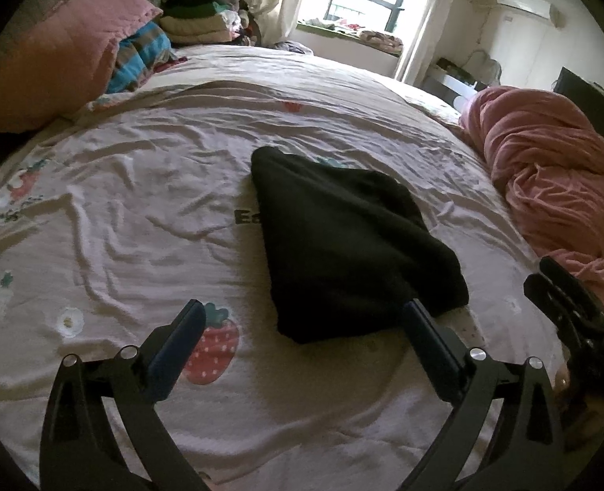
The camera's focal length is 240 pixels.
Q: The surface at (430, 83) nearer to the lens than the pale strawberry-print bedsheet at (126, 206)? Answer yes or no.
A: No.
Q: If you measured from the camera, would the surface at (329, 354) or the surface at (420, 223) be closer?
A: surface at (329, 354)
Q: Work out whether the folded black garment at (342, 241) or the surface at (322, 158) is the more distant one.
A: surface at (322, 158)
Q: What's the depth to the surface at (439, 334) in centimetres? Just the number.
A: 8.0
Q: Which has the lower depth value, the surface at (353, 145) or the surface at (432, 48)?
A: surface at (353, 145)
